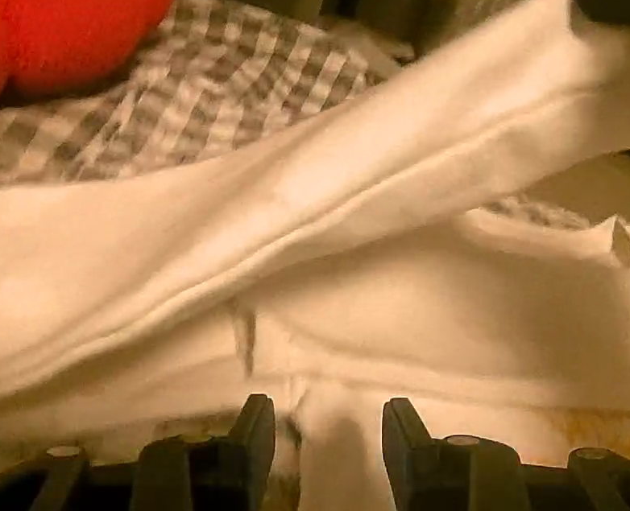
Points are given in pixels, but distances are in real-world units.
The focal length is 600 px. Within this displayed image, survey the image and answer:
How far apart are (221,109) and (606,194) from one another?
56.53 inches

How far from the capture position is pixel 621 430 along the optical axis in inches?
9.93

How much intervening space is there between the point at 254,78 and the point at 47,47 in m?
0.207

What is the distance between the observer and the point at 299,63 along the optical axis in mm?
560

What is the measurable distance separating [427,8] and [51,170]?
1685 millimetres

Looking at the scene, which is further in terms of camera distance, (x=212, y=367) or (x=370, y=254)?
(x=370, y=254)

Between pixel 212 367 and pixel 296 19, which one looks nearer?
pixel 212 367

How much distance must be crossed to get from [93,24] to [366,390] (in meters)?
0.288

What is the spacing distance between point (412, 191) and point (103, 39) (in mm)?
277

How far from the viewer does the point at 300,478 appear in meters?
0.194

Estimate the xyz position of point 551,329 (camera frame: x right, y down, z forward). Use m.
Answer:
(0.120, 0.037, 0.287)

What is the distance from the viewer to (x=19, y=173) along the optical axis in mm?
303

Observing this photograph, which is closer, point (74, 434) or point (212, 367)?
point (74, 434)

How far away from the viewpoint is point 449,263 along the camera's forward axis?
295 millimetres

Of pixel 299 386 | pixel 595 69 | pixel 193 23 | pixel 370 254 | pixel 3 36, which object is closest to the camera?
pixel 595 69

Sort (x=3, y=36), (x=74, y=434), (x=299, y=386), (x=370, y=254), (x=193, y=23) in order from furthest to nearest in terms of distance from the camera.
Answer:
(x=193, y=23), (x=3, y=36), (x=370, y=254), (x=299, y=386), (x=74, y=434)

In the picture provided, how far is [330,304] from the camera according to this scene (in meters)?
0.251

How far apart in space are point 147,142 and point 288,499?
0.240m

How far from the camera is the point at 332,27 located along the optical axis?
4.897 feet

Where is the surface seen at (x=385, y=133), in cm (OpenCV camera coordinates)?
(2.1, -3.7, 17.9)

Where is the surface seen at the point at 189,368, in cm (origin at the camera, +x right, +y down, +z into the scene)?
(-4.7, 4.2, 21.7)

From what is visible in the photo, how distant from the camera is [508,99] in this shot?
16.6cm

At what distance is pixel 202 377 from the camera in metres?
0.215
